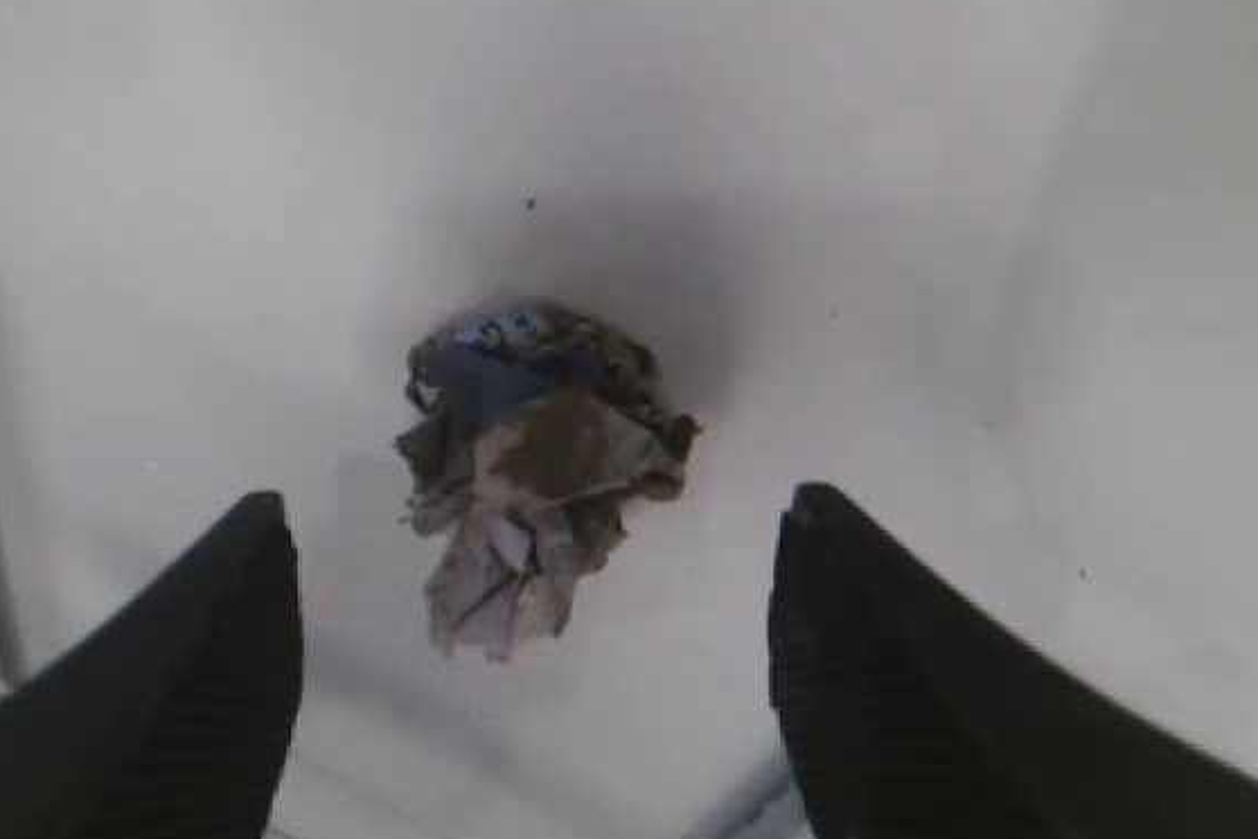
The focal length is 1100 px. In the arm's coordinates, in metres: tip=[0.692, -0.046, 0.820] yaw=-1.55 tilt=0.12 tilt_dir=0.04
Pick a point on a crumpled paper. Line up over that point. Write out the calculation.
Crumpled paper: at (537, 470)
Where the gripper would land: (530, 514)
Error right in the picture ≈ 0.001 m
Error up in the picture ≈ 0.005 m
Picture right, in the arm's axes = (cos(yaw), sin(yaw)) = (cos(-1.55), sin(-1.55)) = (0.021, -1.000)
Picture up, in the arm's axes = (-sin(yaw), cos(yaw)) = (1.000, 0.021)
Move = error right * picture right + error up * picture up = 0.001 * (0.021, -1.000) + 0.005 * (1.000, 0.021) = (0.005, -0.001) m
Target = tip + move = (0.692, -0.046) + (0.005, -0.001) = (0.697, -0.047) m
Length of the move = sqrt(0.005^2 + (-0.001)^2) = 0.005 m
Lined up already (within 0.02 m)? 0.005 < 0.02, so yes
